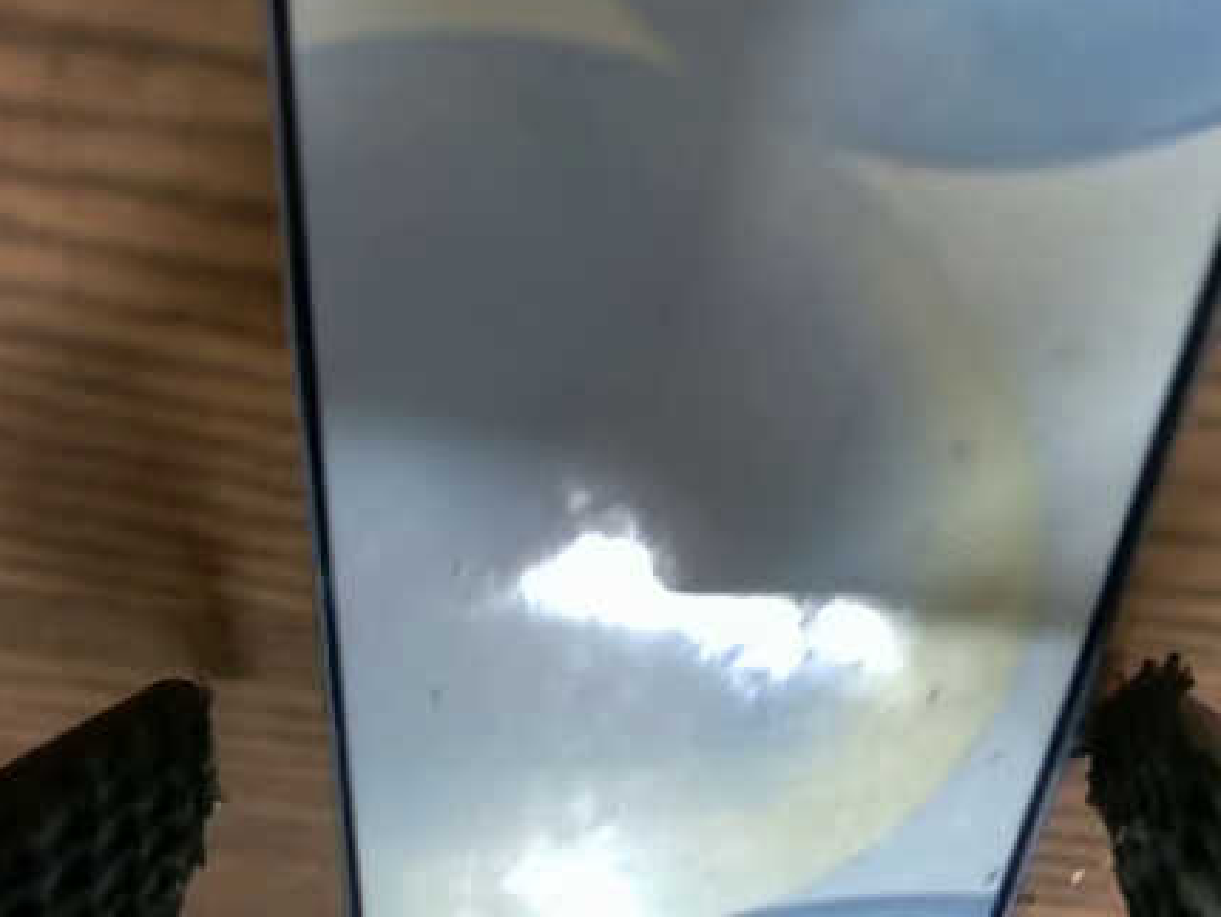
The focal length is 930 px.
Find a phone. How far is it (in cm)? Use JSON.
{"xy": [773, 168], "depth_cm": 7.7}
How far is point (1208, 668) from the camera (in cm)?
10.0
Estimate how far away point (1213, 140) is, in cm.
7.6
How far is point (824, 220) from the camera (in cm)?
7.9
